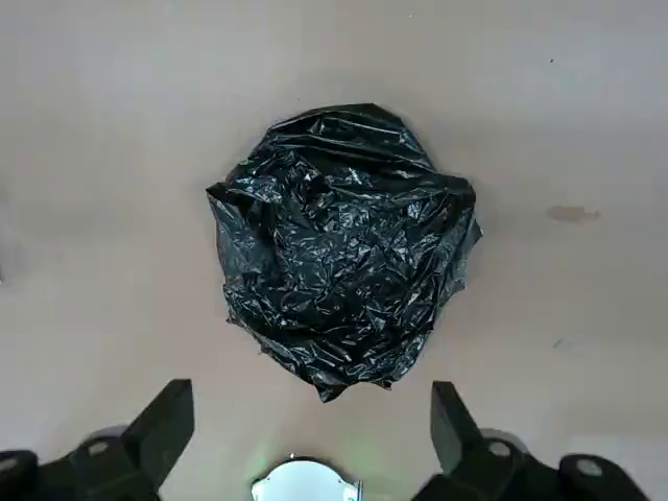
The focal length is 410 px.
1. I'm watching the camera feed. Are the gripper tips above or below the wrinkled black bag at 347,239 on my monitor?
below
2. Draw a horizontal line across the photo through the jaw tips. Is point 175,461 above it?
no
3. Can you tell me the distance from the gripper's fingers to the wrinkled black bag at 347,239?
about 15.6 inches
